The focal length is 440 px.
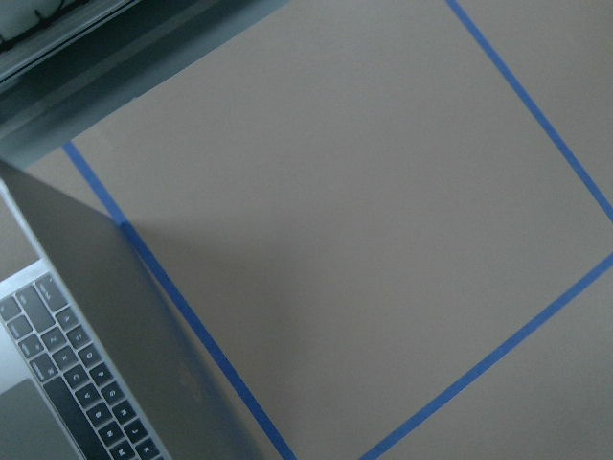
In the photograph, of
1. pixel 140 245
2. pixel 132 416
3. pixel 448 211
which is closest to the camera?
pixel 132 416

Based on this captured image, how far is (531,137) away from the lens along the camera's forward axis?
0.467 metres

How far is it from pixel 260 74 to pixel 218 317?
9.58 inches

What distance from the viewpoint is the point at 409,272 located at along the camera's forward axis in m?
0.441

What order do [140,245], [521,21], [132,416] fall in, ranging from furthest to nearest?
[521,21] → [140,245] → [132,416]

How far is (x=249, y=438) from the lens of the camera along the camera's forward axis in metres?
0.407

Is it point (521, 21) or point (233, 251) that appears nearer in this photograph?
point (233, 251)

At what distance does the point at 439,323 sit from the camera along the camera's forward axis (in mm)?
438

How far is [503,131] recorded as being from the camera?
0.465m

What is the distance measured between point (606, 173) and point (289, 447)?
42.8cm

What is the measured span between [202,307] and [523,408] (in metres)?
0.329

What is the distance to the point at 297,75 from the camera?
451 millimetres

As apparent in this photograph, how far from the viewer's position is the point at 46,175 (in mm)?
414

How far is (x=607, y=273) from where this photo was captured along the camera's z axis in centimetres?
45.8

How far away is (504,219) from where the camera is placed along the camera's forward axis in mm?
455

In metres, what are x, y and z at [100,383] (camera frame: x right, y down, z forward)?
(-0.181, 0.133, 0.389)

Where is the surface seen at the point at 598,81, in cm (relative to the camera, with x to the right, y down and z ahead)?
(31.8, -16.3, 48.2)

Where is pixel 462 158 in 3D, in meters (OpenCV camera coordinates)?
(0.160, -0.075, 0.458)

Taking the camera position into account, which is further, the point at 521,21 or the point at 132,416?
the point at 521,21

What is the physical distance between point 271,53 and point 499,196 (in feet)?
0.903

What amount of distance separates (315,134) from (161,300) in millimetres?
218

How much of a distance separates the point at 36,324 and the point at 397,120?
39.0cm
